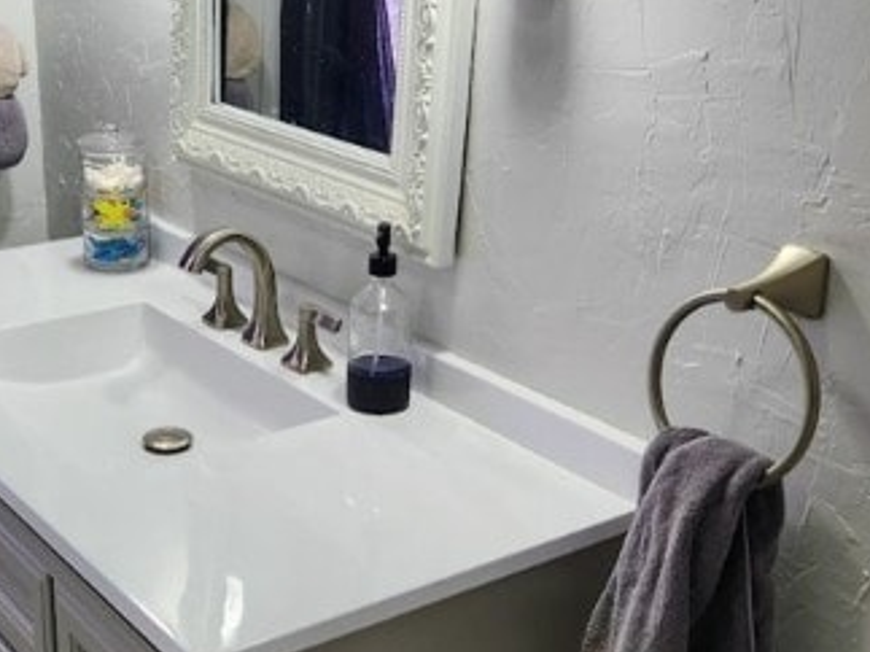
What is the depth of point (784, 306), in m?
1.181
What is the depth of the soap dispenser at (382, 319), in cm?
163.1
